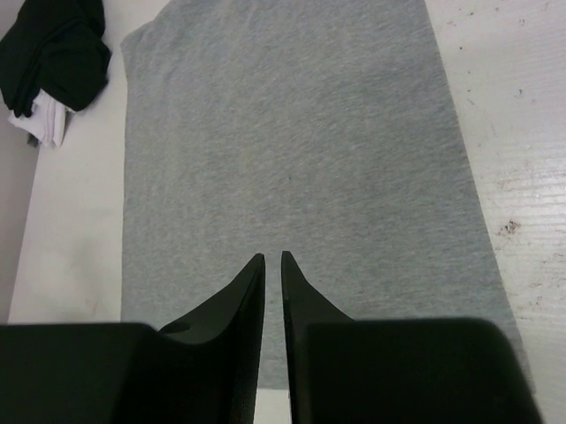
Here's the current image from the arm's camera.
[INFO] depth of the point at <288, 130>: 0.29 m
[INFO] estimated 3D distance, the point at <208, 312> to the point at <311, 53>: 0.27 m
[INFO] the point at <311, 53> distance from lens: 0.29 m
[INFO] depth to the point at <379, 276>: 0.23 m
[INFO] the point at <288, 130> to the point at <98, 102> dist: 0.37 m
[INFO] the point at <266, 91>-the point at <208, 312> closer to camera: the point at <208, 312>
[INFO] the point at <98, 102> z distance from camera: 0.52 m
